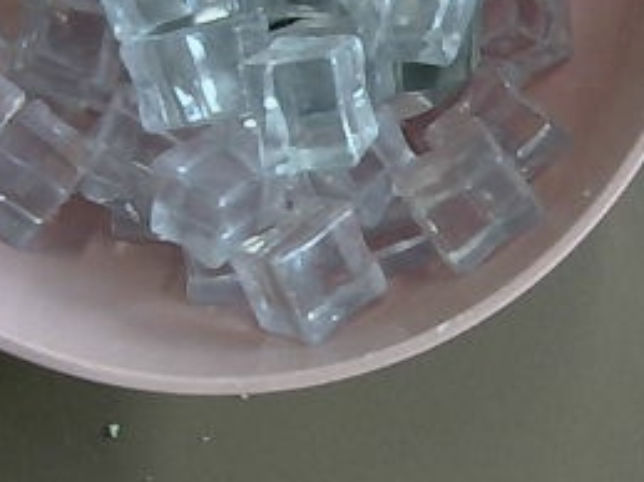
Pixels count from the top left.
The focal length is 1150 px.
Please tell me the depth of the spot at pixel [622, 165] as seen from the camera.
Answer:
Roughly 22.5cm.
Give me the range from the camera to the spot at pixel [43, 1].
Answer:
26.4cm.
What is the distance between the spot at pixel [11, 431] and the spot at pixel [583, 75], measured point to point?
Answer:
Estimated: 18.5cm.
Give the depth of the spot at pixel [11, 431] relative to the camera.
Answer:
The depth is 33.0cm.
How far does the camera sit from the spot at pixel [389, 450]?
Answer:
About 32.8cm from the camera.
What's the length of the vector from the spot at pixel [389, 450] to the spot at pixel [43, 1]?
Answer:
About 15.4cm.
